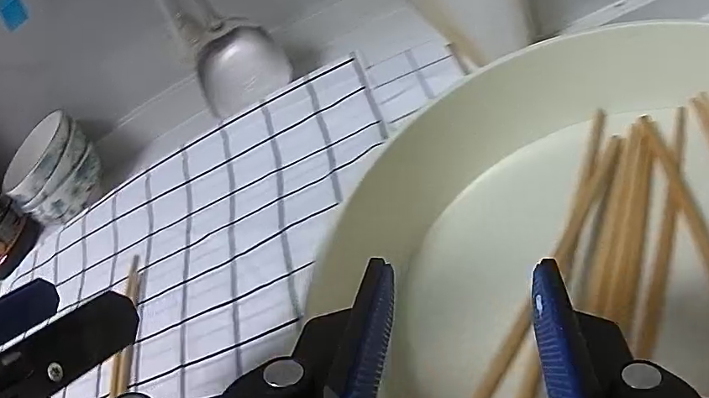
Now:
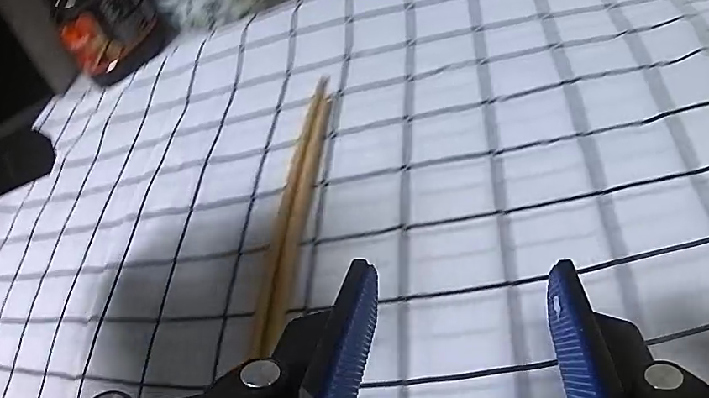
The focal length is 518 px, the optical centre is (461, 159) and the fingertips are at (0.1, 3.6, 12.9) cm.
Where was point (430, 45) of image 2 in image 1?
[201, 215]
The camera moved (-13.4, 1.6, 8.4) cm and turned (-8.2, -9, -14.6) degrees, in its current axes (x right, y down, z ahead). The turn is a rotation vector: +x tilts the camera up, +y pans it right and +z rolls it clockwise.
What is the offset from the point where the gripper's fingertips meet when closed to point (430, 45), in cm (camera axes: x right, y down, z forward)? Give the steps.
Match in image 1: (201, 215)
Lens distortion: too large to triangulate
Depth ≈ 34.6 cm
Right of the camera = (x - centre x) × depth / focal length = (430 - 461) × 34.6 / 518 = -2.1 cm
Down from the camera = (y - centre y) × depth / focal length = (45 - 159) × 34.6 / 518 = -7.6 cm
Offset = (right, down, depth) - fingertips = (-2.1, -7.6, 34.6) - (0.1, 3.6, 12.9) = (-2.2, -11.2, 21.7) cm
Between the fingers? no
